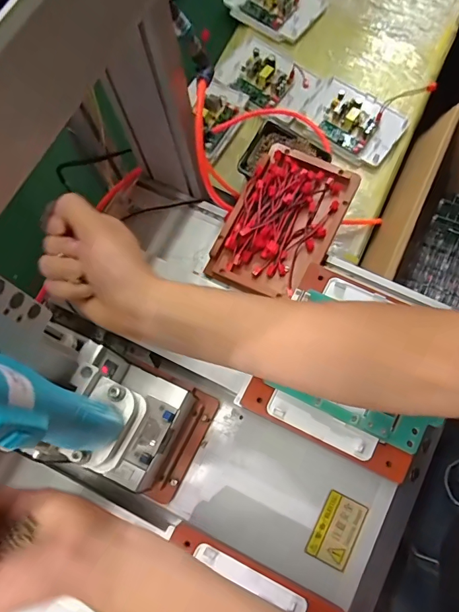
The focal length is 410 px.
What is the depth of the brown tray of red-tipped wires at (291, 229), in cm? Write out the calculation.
Edges: (314, 157), (250, 293)
True size ≈ 21.5 cm
Size in pixels = sqrt((314 - 250)^2 + (293 - 157)^2) = 150 px
Distance from the camera = focal length * true size / size in pixels = 410 * 21.5 / 150 = 58.8 cm
